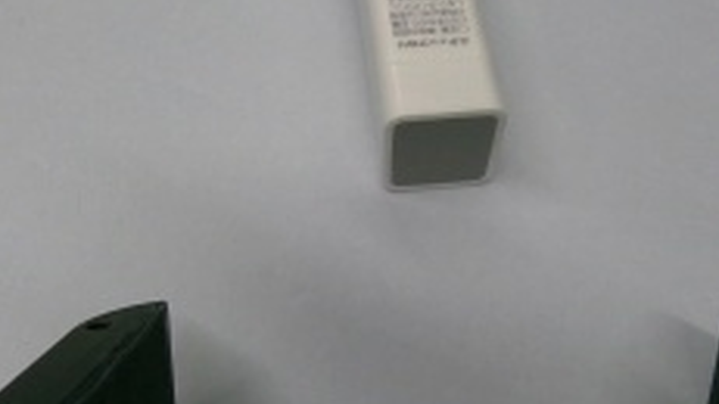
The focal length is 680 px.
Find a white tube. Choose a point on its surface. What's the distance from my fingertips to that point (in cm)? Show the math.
Where the fingertips would meet: at (425, 328), depth ≈ 11.2 cm
White tube: at (421, 35), depth ≈ 11.2 cm
Forward = object depth - fingertip depth = 11.2 - 11.2 = 0.0 cm
Right of the fingertips ≈ -0.1 cm
Down from the fingertips ≈ -4.8 cm
Distance = sqrt(forward^2 + right^2 + down^2) = sqrt(0.0^2 + (-0.1)^2 + (-4.8)^2) = 4.8 cm
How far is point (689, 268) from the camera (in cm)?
11.4
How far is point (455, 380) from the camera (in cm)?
10.5
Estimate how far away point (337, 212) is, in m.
0.120
